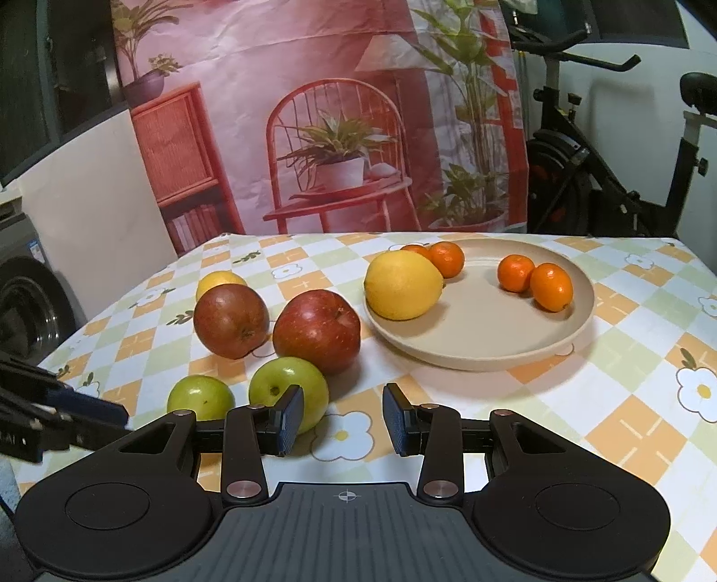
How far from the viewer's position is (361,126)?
0.860 meters

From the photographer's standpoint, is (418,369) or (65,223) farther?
(65,223)

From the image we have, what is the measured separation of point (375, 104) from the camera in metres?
0.835

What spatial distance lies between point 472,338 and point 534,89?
132.6 centimetres

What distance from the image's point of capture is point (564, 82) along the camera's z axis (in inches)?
37.61

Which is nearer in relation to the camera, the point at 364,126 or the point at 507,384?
the point at 507,384

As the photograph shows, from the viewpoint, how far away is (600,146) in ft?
3.128

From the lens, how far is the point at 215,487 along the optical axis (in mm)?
173

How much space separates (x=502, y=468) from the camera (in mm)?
65

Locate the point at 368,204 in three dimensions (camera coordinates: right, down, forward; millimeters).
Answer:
(77, -328, 977)

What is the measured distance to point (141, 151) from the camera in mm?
710

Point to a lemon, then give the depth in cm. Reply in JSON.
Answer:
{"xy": [401, 284], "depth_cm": 24.8}

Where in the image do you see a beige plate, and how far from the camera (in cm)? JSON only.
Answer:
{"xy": [493, 340], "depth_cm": 23.0}

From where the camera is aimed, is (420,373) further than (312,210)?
No

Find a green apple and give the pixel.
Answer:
(287,381)

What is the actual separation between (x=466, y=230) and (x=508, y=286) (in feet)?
3.057

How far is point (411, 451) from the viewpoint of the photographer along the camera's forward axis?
9.8cm

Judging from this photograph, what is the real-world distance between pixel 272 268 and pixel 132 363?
226 mm

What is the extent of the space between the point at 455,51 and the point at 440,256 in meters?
0.968

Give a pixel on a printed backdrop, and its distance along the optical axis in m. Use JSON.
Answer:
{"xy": [336, 112], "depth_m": 0.822}

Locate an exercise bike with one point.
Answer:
(605, 179)

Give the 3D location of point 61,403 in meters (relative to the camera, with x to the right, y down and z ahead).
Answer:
(-0.182, 0.059, 0.153)
